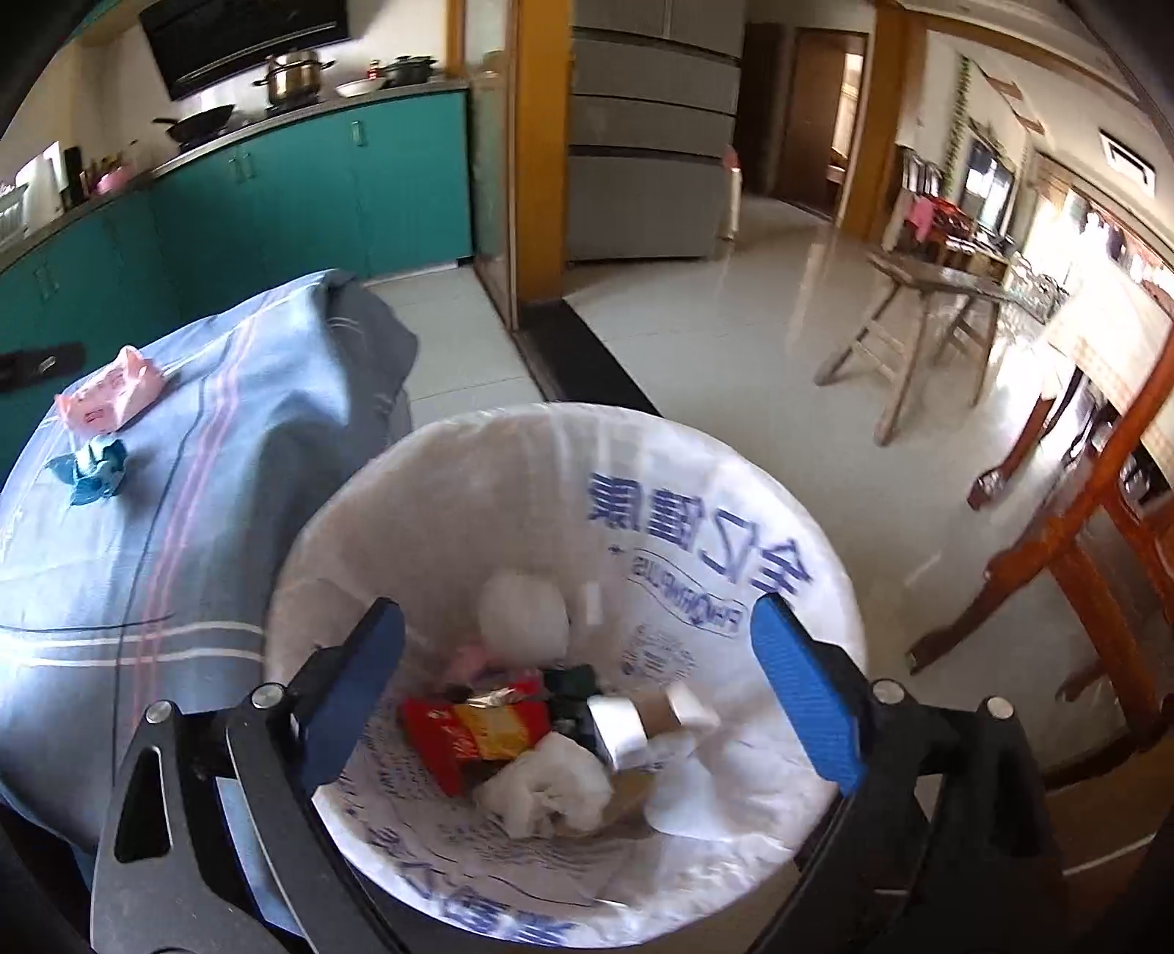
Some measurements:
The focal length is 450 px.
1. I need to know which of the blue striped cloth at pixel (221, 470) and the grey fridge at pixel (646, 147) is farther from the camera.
The more distant is the grey fridge.
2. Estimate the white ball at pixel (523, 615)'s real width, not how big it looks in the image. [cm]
7.2 centimeters
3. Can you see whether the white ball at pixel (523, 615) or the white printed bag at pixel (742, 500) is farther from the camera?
The white ball sits farther back.
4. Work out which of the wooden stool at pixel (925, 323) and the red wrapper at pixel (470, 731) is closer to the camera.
The red wrapper, by the look of it.
